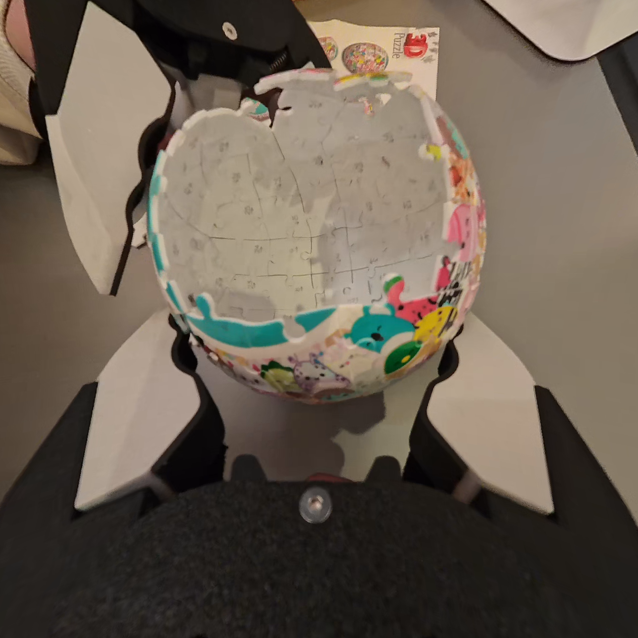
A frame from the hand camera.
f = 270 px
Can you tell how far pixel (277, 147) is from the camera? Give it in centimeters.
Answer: approx. 9.8cm
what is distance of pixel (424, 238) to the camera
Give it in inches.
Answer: approx. 2.8in
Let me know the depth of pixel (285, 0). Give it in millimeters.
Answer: approx. 123mm
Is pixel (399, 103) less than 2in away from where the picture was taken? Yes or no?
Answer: no
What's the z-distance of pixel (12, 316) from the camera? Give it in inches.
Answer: approx. 8.7in
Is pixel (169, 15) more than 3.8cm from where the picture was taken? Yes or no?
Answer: yes
